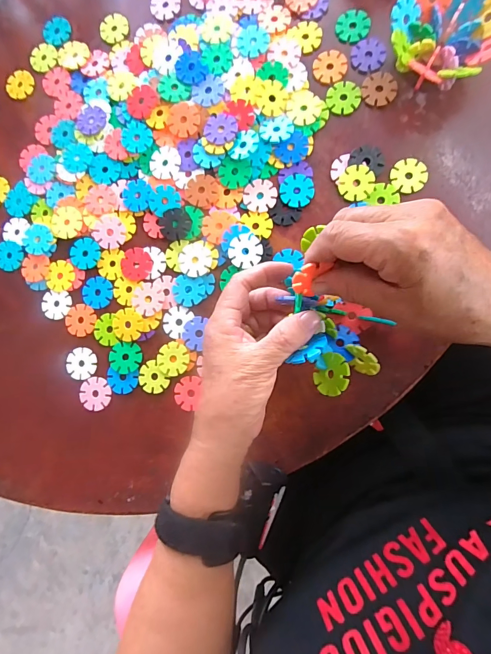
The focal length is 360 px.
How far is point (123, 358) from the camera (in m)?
0.342
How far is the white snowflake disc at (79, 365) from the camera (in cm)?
35.1
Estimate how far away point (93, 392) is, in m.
0.346
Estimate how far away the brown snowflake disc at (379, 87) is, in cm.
33.3
